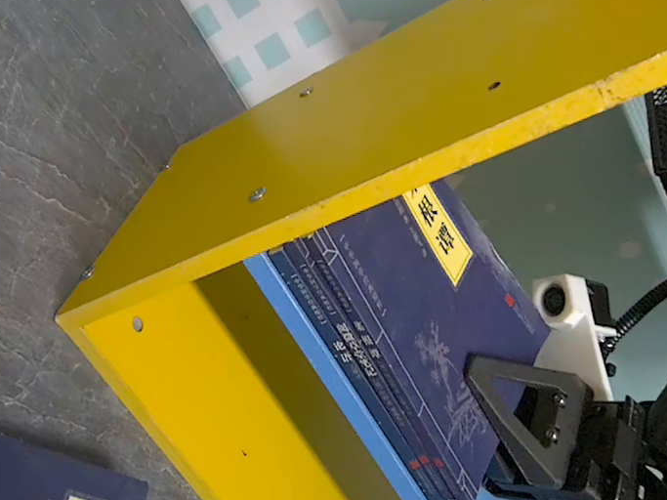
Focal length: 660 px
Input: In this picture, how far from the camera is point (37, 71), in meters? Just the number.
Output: 0.417
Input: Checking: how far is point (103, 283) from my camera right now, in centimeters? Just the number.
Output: 38.0
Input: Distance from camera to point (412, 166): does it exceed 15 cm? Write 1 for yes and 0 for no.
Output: 1
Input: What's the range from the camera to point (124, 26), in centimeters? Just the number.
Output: 51.6
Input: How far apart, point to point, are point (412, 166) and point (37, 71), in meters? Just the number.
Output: 0.281
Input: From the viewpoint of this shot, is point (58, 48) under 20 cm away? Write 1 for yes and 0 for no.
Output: 0
